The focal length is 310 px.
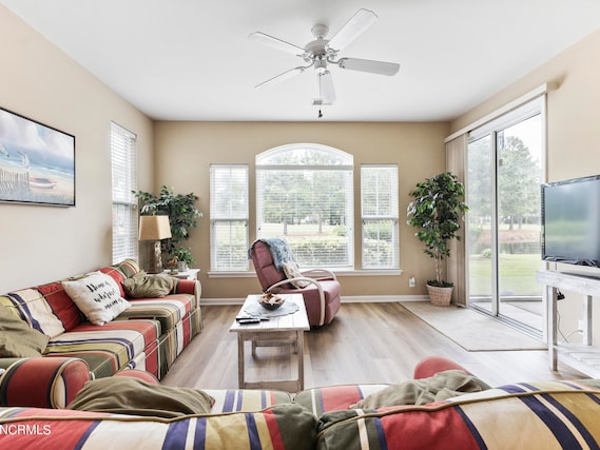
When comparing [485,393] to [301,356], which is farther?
[301,356]

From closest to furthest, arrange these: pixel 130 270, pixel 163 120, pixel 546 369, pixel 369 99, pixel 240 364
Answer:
pixel 240 364, pixel 546 369, pixel 130 270, pixel 369 99, pixel 163 120

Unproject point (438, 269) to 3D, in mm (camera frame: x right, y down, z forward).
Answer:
(2115, 679, 4778)

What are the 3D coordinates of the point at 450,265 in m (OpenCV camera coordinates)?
(2.32, 0.62, 4.80)

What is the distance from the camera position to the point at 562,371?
8.49 ft

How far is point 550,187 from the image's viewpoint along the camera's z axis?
2.74 metres

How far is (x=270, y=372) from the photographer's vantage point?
2616 mm

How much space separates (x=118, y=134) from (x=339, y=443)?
428 cm

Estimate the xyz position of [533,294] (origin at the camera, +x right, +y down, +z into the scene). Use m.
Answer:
(2.91, 0.87, 3.91)

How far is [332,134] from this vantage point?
4860 mm

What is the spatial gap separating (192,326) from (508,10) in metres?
3.92

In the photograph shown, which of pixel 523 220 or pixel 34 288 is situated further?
pixel 523 220

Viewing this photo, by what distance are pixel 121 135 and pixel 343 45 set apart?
304 cm

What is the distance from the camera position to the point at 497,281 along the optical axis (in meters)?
3.97

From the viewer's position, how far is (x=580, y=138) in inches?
108

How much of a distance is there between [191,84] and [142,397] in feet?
11.3

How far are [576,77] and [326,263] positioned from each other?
352 centimetres

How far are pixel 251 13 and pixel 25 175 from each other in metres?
2.08

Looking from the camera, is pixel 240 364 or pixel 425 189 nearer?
pixel 240 364

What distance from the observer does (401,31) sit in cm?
253

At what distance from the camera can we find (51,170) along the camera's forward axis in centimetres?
254

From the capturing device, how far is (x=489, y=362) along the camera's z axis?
277cm

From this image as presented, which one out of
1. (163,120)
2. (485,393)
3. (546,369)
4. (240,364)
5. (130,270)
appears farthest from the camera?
(163,120)
